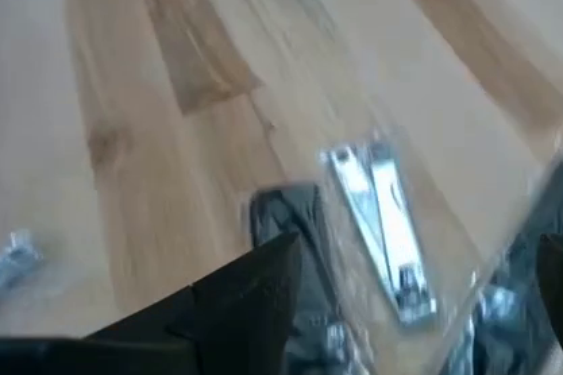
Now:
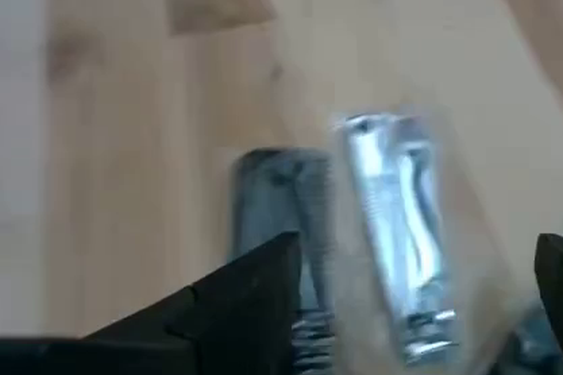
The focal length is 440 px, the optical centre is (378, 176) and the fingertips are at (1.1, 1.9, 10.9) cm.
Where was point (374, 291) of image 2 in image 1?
[369, 278]
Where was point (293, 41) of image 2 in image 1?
[277, 100]
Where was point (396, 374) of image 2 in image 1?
[395, 339]
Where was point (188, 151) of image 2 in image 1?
[211, 202]
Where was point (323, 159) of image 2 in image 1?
[314, 188]
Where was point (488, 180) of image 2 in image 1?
[446, 180]
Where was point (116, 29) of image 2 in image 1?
[139, 118]
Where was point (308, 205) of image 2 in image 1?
[309, 225]
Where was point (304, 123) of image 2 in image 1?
[296, 162]
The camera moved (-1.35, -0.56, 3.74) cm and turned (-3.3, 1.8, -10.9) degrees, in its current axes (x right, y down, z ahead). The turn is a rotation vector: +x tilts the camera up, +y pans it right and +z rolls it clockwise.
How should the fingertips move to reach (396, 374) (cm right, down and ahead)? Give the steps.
In image 1: (395, 339)
Lens distortion: small
With the camera's turn undone = (395, 339) rotated by (3.3, -1.8, 10.9) degrees = (353, 310)
Parallax in y = 310 - 374 = -64 px
Pixels from centre = 310 - 176 = 134 px
Depth = (focal length · move down - pixels from centre · move ahead) / parallax = (440 · (-0.56) - 134 · 3.74) / (-64) = (-246.4 - 501.16) / (-64) = -747.56 / (-64) = 11.7 cm
Right of the camera = (x - centre x) · depth / focal length = (396 - 378) · 11.7 / 440 = 0.5 cm
Down from the camera = (y - centre y) · depth / focal length = (374 - 176) · 11.7 / 440 = 5.3 cm
Offset = (right, down, depth) - fingertips = (0.5, 5.3, 11.7) - (1.1, 1.9, 10.9) = (-0.6, 3.4, 0.8) cm
Would closing now pinch that exact spot? no
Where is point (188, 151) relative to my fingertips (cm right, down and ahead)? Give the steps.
In image 1: (211, 202)
Lens distortion: small
With the camera's turn undone = (211, 202) rotated by (3.3, -1.8, 10.9) degrees = (195, 143)
Parallax in y = 143 - 151 = -8 px, too small to triangulate
Depth by eye ≈ 14.2 cm
Right of the camera = (x - centre x) · depth / focal length = (188 - 378) · 14.2 / 440 = -6.1 cm
Down from the camera = (y - centre y) · depth / focal length = (151 - 176) · 14.2 / 440 = -0.8 cm
Offset = (right, down, depth) - fingertips = (-6.1, -0.8, 14.2) - (1.1, 1.9, 10.9) = (-7.2, -2.7, 3.3) cm
Would closing now pinch that exact spot? no
